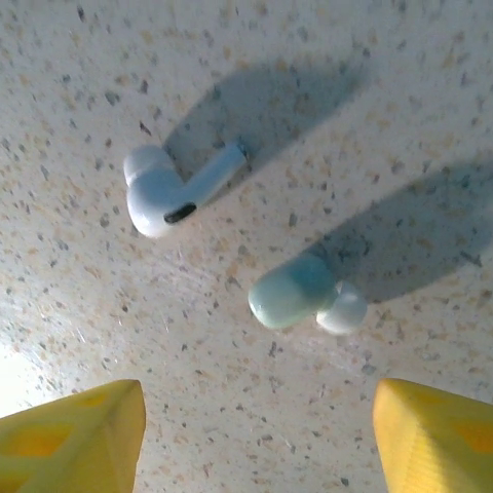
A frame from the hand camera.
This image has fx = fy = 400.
In camera terms, does the TCP go up or down to point at the white earbud seen at (x=160, y=199)?
Up, in the camera frame.
left or right of the jaws: the white earbud seen at (x=160, y=199)
For the white earbud seen at (x=160, y=199), it's left.
In the direction the gripper is pointing, how far off is the white earbud seen at (x=160, y=199)? (Unit: m)
Roughly 0.021m ahead of the tips.
